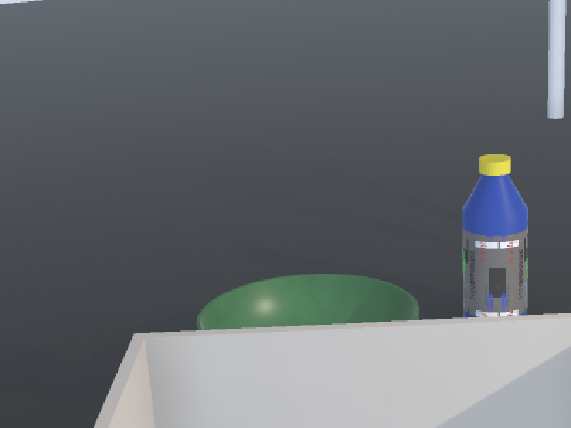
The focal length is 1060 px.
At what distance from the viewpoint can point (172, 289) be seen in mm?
1191

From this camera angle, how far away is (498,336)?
62.8 centimetres

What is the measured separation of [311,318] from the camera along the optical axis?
1015mm

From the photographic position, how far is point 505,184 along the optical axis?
992 mm

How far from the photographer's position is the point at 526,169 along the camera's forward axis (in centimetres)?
157.6
